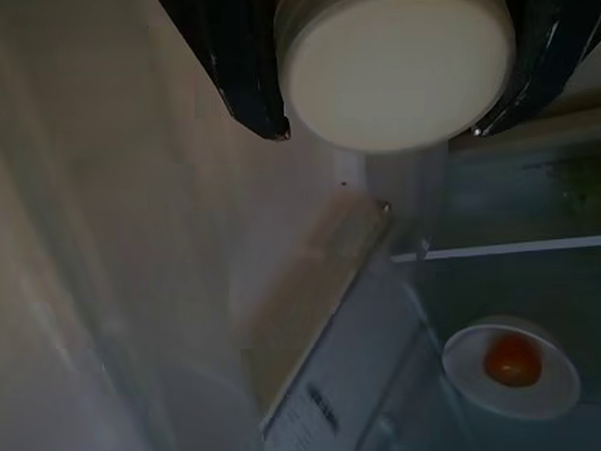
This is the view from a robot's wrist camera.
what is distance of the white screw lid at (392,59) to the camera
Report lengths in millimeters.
about 79 millimeters
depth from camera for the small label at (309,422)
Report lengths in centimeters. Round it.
about 47 centimeters
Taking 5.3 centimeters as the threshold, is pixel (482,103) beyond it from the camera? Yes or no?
yes
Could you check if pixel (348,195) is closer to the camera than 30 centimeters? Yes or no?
no
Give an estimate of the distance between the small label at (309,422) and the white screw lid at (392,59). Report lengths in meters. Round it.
about 0.43 meters
